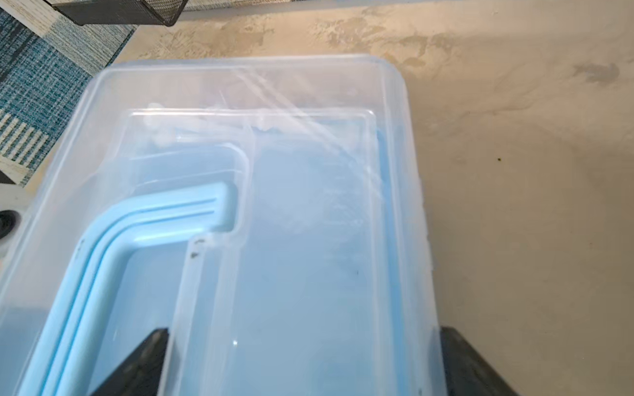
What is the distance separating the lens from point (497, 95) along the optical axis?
0.759 ft

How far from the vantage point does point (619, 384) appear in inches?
6.22

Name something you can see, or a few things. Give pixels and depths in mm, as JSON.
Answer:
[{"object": "blue handle", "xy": [124, 242], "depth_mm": 135}]

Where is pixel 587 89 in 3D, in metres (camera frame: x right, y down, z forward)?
(0.167, -0.064, 0.206)

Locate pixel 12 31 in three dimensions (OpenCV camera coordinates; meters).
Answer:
(-0.547, -0.279, 0.543)

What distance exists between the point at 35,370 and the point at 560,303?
22.7cm

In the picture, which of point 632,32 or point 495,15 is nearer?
point 632,32

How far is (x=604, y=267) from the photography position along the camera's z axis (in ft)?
0.569

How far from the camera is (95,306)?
0.417 ft

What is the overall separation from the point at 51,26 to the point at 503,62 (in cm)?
75.9

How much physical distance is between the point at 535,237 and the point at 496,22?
162 millimetres

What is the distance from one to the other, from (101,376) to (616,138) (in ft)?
0.894

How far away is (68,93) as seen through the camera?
0.635m

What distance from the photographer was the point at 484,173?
216 millimetres

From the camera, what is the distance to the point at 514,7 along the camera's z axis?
25.2cm

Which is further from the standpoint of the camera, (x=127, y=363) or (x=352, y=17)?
(x=352, y=17)

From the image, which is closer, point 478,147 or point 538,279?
point 538,279

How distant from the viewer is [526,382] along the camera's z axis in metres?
0.171
